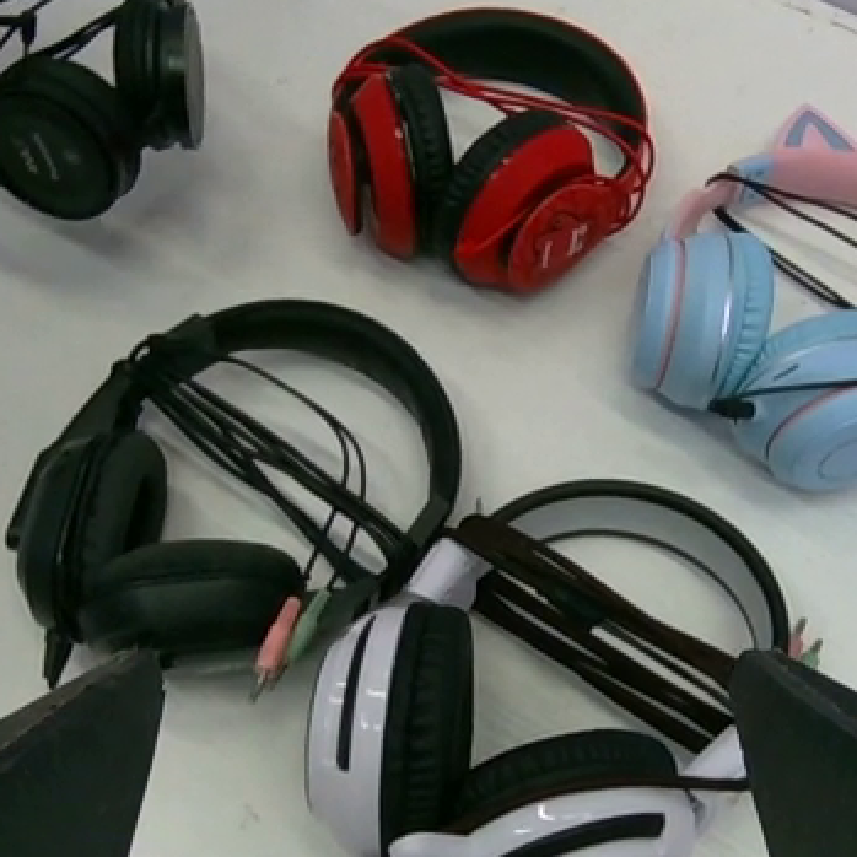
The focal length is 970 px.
**how far in front of the tool tip is the black headset at column 114, row 588, along the approach
Give it in centimeters. A rough figure will do. Reply in plain English.**
Projected onto the approach axis, the distance from the fingertips to the black headset at column 114, row 588 comes to 14 cm.

**Tell the distance of the fingers tips to the white-and-black headset at column 546, row 850. Give it in centimeters. A rough figure will do. Reply in plain English.**
The white-and-black headset at column 546, row 850 lies roughly 18 cm from the fingertips.

**Am I to the right of the headphones at column 511, row 212, meaning I should slide left? True or false?**
False

**Question for the scene: gripper goes 73 cm ahead in its facing direction — is the headphones at column 511, row 212 still beyond it? True or false?**
False

**left or right of the jaws: the black headset at column 114, row 588
Reply in plain English.**
For alignment with the black headset at column 114, row 588, the direction of travel is left.

